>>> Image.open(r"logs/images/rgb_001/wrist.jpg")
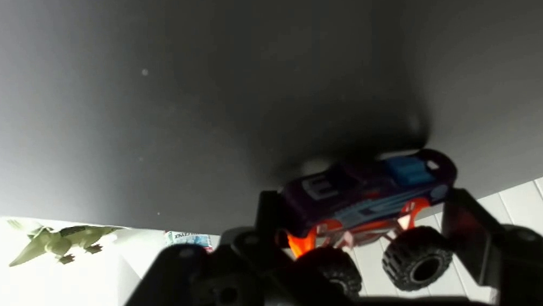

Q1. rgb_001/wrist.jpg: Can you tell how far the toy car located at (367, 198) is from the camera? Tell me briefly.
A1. 13.5 centimeters from the camera.

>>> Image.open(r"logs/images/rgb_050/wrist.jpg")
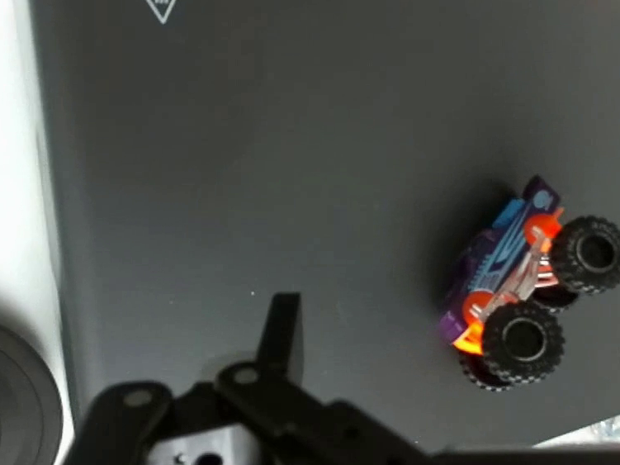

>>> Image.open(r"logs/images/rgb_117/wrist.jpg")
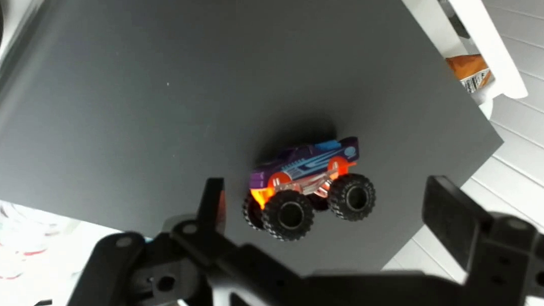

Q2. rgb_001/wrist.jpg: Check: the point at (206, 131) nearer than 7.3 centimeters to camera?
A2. nope

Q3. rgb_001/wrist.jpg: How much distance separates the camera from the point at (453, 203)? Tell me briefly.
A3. About 14.9 centimeters from the camera.

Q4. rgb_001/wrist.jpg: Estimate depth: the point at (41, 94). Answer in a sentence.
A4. That's 8.6 centimeters.

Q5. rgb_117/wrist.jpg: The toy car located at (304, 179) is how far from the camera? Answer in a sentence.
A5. It's 20.7 centimeters away.

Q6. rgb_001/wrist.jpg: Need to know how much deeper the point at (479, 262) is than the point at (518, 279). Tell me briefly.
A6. Roughly 4.1 centimeters.

